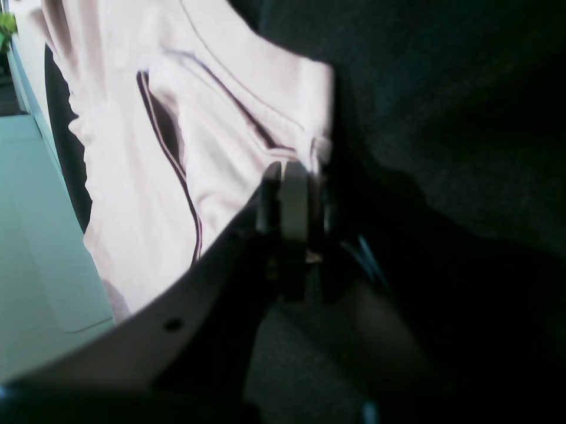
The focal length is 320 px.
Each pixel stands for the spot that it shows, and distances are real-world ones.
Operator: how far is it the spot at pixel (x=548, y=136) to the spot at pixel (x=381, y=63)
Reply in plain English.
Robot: roughly 0.042 m
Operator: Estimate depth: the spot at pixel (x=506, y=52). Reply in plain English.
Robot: About 0.061 m.
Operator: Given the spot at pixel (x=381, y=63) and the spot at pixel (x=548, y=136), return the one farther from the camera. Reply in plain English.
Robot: The spot at pixel (x=381, y=63) is more distant.
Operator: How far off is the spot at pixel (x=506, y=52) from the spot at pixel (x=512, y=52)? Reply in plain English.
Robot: Around 0.001 m.
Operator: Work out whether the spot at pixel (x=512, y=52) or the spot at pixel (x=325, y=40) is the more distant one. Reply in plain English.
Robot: That would be the spot at pixel (x=325, y=40).
